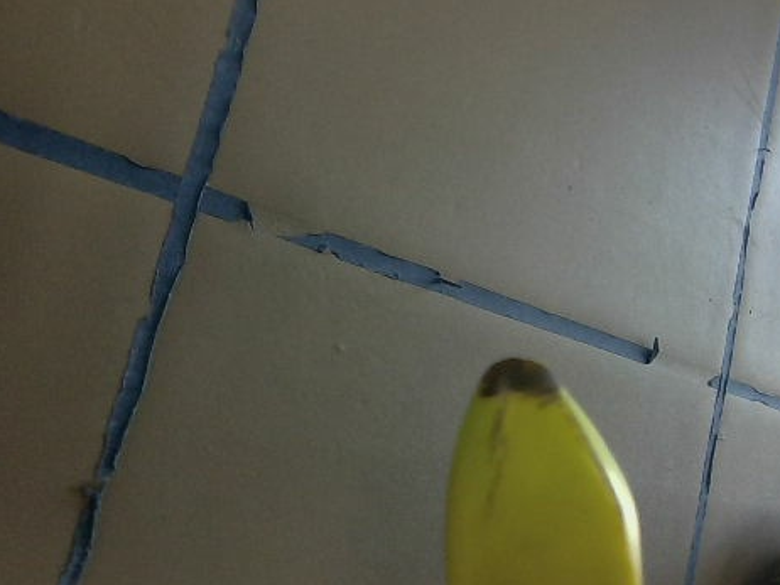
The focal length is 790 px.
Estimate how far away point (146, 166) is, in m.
0.281
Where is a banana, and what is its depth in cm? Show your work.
Position in the image: (541, 509)
Edge pixels: (448, 508), (635, 508)
Size in pixels = 635 − 448 = 187 px
Physical size ≈ 2.9 cm
Depth = focal length × physical size ÷ size in pixels = 790 × 2.9 ÷ 187 = 12.3 cm
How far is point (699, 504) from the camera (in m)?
0.532
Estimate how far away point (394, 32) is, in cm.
35.3
